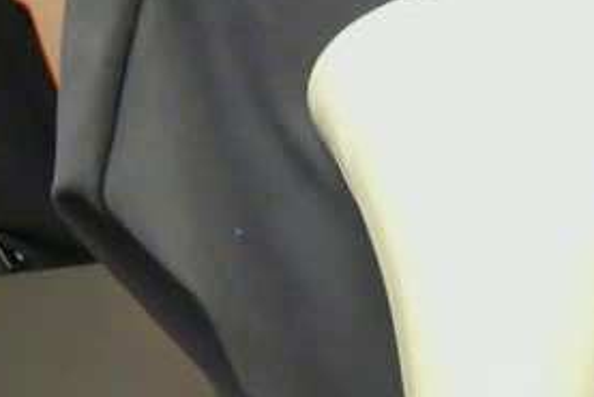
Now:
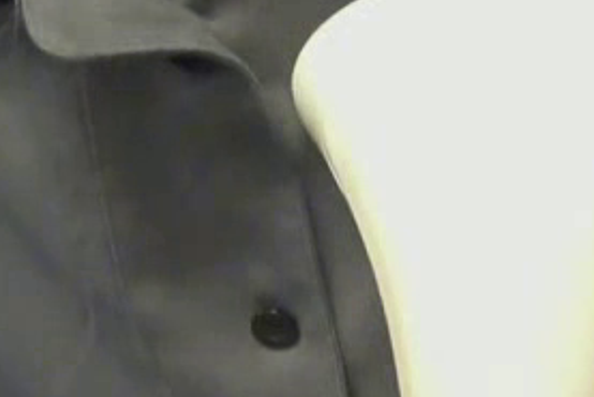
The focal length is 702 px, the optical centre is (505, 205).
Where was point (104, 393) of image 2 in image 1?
hidden
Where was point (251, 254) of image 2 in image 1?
out of view
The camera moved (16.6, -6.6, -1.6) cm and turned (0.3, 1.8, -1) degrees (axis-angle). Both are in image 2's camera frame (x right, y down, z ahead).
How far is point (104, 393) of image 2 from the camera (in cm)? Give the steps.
Match in image 1: hidden, so can't triangulate
Estimated depth ≈ 21.9 cm
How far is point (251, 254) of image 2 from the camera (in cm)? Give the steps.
Match in image 1: out of view, so can't triangulate
Estimated depth ≈ 19.7 cm
